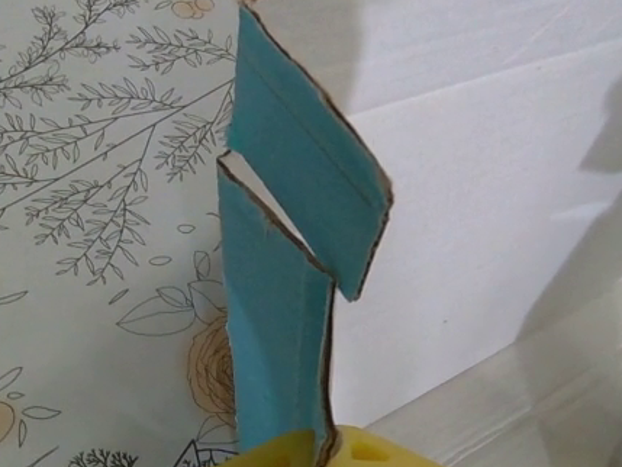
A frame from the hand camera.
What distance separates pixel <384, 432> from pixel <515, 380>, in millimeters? Approx. 62 millimetres.
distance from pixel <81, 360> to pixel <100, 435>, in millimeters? Approx. 25 millimetres.
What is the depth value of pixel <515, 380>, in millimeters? Approx. 224 millimetres.
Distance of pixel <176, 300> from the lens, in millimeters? Approx. 196 millimetres.
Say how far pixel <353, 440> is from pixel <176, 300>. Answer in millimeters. Approx. 124 millimetres.
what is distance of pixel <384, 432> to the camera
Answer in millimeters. Approx. 200 millimetres.
